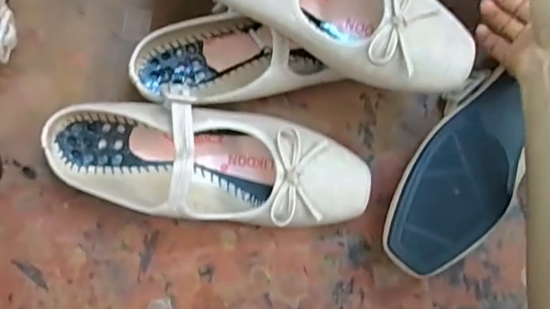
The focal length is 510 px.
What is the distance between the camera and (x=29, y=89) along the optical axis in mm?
407

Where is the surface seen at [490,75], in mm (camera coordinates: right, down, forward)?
(184, -68, 433)

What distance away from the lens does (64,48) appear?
1.350 ft

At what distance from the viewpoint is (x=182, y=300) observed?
0.41 m

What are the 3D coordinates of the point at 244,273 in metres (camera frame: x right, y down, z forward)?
(-0.025, 0.098, 0.416)

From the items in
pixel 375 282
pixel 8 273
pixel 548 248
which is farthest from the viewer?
pixel 375 282

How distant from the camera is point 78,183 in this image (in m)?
0.38

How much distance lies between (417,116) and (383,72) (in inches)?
4.23

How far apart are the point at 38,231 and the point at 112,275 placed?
6.7cm

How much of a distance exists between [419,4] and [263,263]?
0.23m

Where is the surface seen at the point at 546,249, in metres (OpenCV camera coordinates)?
(0.182, 0.064, 0.339)

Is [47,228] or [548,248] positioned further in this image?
[47,228]

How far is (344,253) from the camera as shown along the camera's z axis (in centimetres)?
42.9

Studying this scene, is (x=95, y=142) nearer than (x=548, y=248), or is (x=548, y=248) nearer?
(x=548, y=248)

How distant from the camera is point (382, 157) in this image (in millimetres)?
441

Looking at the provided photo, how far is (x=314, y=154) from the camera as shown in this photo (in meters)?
0.39

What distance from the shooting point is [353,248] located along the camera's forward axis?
431 mm

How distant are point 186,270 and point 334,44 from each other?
0.21 m

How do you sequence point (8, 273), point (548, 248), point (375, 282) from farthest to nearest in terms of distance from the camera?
1. point (375, 282)
2. point (8, 273)
3. point (548, 248)

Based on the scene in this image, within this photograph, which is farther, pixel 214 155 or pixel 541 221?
pixel 214 155

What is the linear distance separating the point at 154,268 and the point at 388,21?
10.25 inches

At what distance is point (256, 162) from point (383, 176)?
113 mm

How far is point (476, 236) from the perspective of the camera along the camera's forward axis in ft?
1.26
